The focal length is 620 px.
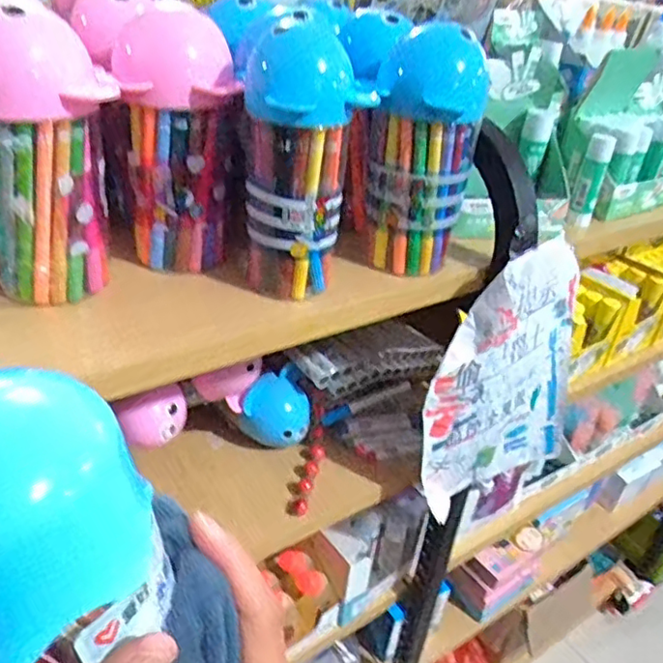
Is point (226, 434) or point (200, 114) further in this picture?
point (226, 434)

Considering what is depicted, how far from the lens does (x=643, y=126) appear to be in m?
0.734

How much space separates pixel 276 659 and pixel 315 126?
1.079ft

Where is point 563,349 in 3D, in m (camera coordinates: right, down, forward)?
(0.252, 0.019, 0.672)

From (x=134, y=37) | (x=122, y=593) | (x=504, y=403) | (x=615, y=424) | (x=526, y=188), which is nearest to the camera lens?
(x=122, y=593)

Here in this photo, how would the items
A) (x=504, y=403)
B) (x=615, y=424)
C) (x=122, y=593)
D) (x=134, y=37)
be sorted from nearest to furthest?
(x=122, y=593), (x=134, y=37), (x=504, y=403), (x=615, y=424)

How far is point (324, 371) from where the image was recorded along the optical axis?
2.210 ft

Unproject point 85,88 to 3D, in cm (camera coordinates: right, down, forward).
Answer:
(-16.2, -16.0, 41.0)

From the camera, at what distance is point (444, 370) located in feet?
1.866

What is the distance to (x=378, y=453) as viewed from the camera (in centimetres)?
69.7

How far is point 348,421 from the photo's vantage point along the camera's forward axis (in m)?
0.713

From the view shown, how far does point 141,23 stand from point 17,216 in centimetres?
16.6

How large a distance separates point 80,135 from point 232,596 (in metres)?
0.326

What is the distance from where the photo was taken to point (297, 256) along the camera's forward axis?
473 mm

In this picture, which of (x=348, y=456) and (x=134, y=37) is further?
(x=348, y=456)

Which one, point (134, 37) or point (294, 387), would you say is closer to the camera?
point (134, 37)

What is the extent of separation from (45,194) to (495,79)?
46.8 cm

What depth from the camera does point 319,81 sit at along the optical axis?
1.394 ft

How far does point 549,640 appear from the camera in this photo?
1.462m

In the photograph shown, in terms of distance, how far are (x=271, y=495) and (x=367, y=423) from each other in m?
0.143

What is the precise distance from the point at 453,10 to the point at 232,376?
1.757 feet

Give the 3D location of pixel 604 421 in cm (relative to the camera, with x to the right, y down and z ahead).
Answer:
(46.3, 15.3, 105.2)

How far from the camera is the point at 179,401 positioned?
58.9 centimetres
